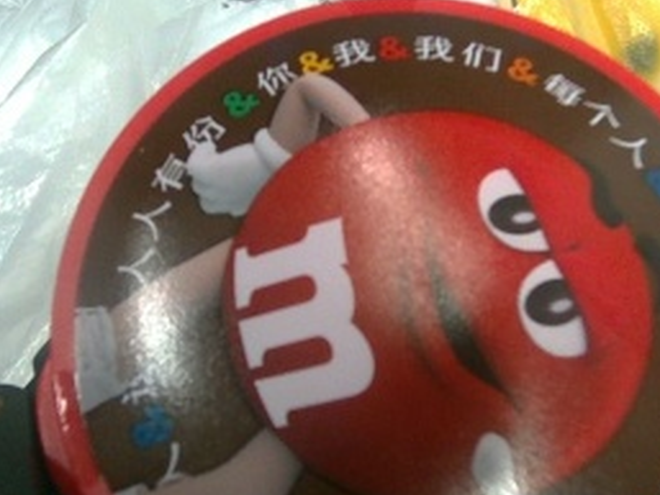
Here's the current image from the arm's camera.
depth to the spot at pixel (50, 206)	103 mm
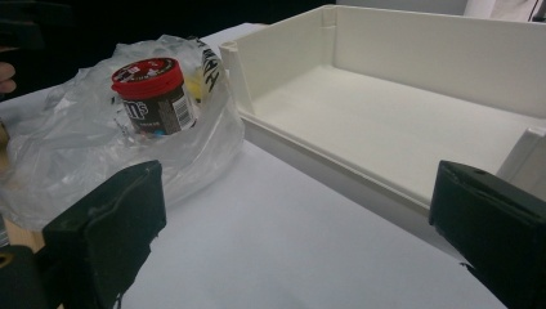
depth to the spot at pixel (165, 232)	207 mm
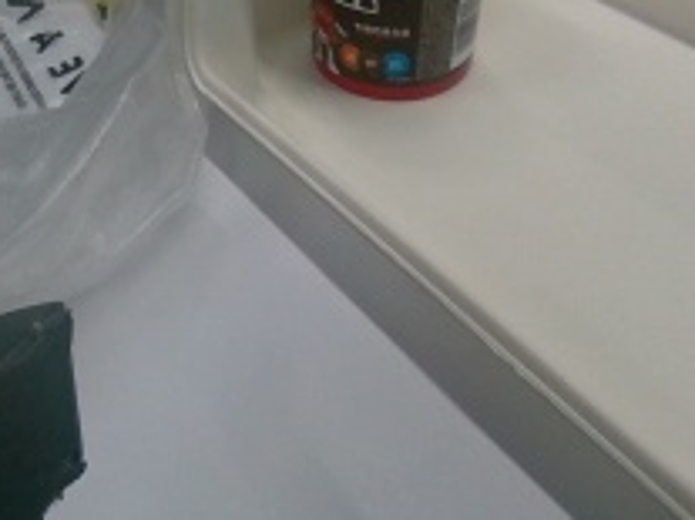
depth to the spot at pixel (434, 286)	189 mm
